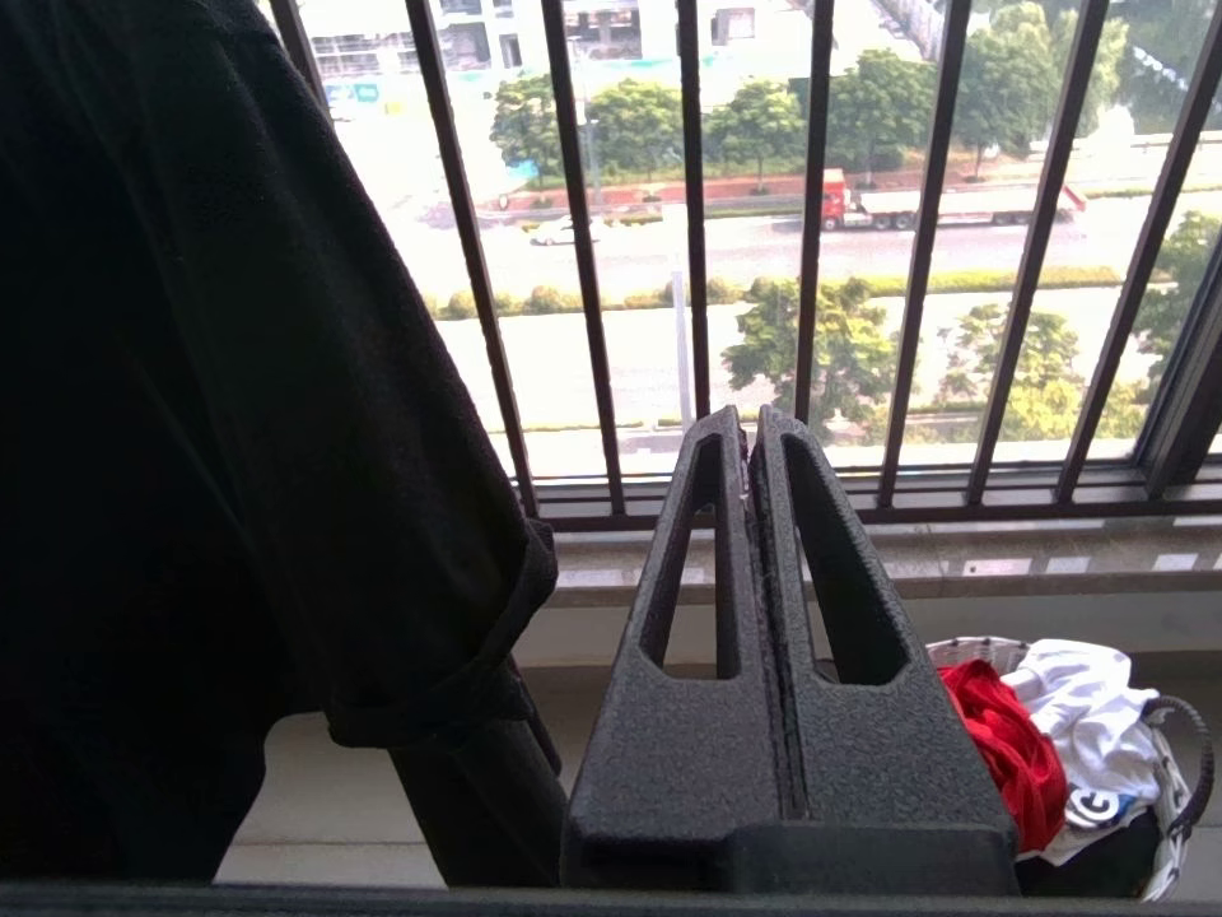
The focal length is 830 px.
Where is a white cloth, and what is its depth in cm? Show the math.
Pixel: (1071, 679)
Endpoints: (1070, 641), (1110, 833)
Size in pixels = sqrt((1110 - 1070)^2 + (833 - 641)^2) = 196 px
True size: about 20.5 cm
Distance = focal length * true size / size in pixels = 830 * 20.5 / 196 = 86.8 cm
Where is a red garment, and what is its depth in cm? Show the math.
Pixel: (1020, 753)
Endpoints: (974, 661), (1054, 836)
Size in pixels = sqrt((1054 - 974)^2 + (836 - 661)^2) = 192 px
True size: about 19.4 cm
Distance = focal length * true size / size in pixels = 830 * 19.4 / 192 = 83.9 cm
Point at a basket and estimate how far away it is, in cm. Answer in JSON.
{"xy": [1178, 806], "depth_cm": 81.8}
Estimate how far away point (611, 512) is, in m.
1.177
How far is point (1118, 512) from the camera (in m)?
1.152
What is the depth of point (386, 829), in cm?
120.1
